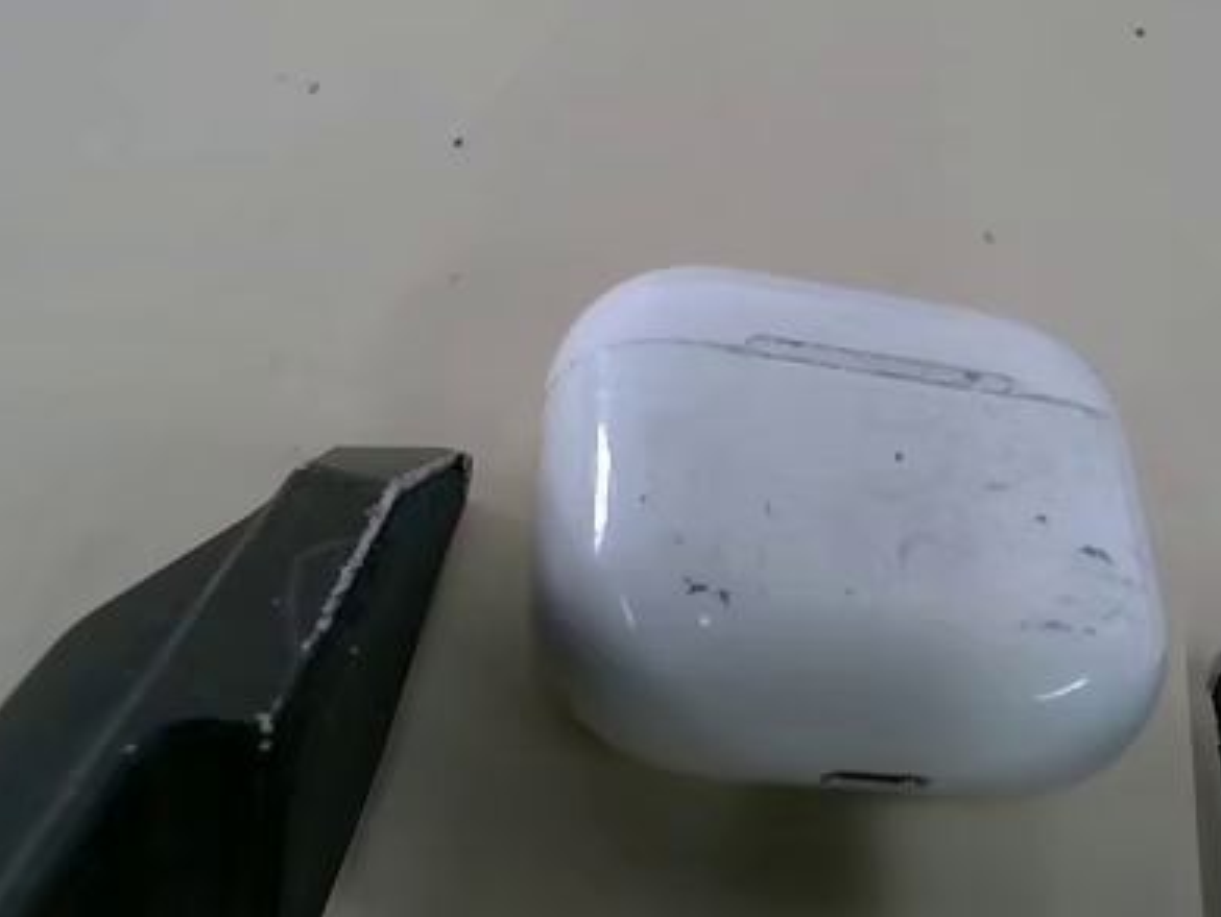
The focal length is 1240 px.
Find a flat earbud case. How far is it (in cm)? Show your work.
Position in the image: (850, 552)
Opposite edges: (540, 516), (1150, 550)
Size in the image = sqrt((1150 - 540)**2 + (550 - 516)**2) = 611 px
Physical size ~ 4.6 cm
Depth = focal length * physical size / size in the image = 1240 * 4.6 / 611 = 9.3 cm
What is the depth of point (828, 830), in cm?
10.0
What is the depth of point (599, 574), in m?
0.085
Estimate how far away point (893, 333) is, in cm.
10.0
